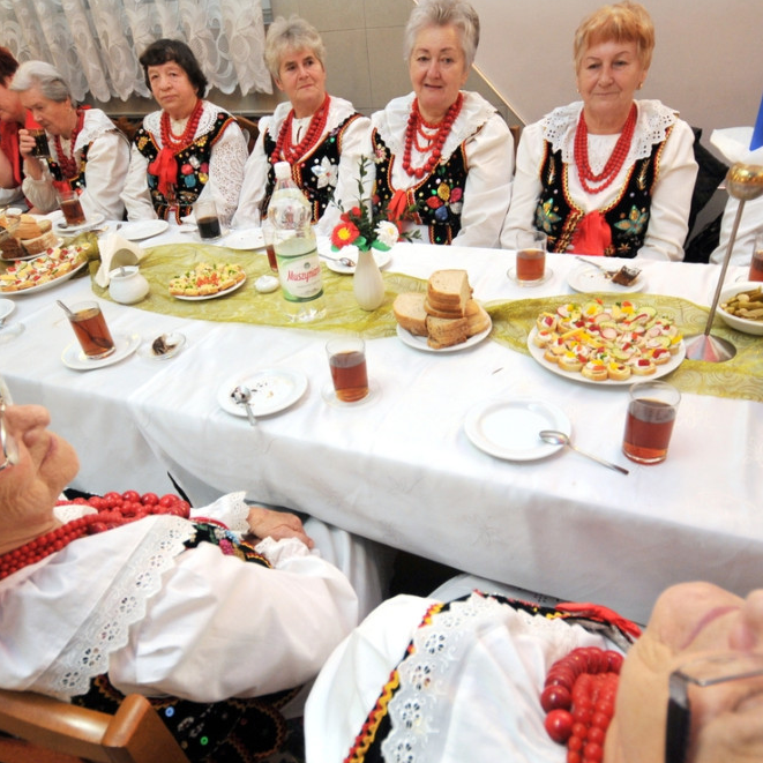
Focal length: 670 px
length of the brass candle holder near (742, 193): 32.7 centimetres.
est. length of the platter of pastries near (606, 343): 28.7 centimetres.
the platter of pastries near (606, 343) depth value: 123.5 centimetres.
